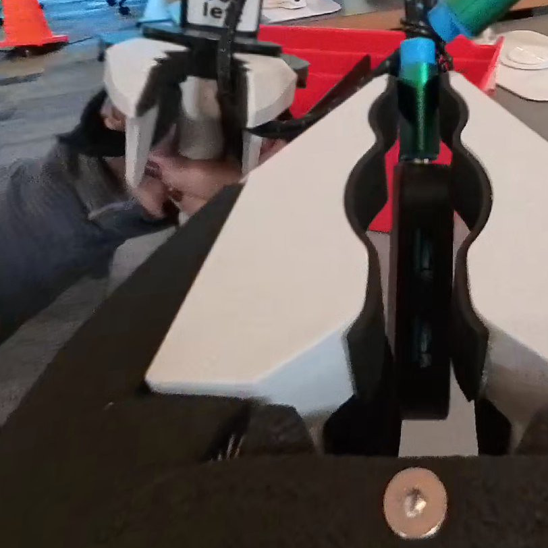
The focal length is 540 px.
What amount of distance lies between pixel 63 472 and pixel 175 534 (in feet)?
0.056

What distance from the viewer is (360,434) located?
9.41 inches

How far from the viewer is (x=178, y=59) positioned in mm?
248

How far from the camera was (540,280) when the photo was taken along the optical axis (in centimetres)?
7.3

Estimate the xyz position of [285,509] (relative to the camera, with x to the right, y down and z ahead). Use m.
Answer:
(0.002, 0.020, 0.059)

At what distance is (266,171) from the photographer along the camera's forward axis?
0.333ft

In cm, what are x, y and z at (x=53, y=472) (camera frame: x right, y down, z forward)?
(-2.1, 1.8, 7.2)

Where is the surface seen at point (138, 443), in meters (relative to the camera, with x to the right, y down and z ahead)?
(-0.013, 0.016, 0.071)

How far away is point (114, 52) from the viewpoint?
228mm

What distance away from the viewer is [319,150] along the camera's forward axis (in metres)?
0.102

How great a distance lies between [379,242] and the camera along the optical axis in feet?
1.377

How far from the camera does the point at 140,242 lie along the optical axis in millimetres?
477

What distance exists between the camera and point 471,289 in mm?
75
